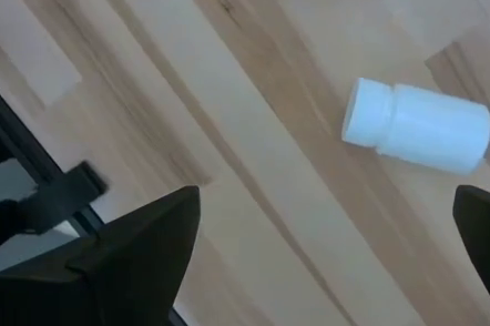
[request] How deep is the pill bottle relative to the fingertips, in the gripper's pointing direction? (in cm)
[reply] Approx. 7.5 cm
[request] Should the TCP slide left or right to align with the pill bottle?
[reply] Right
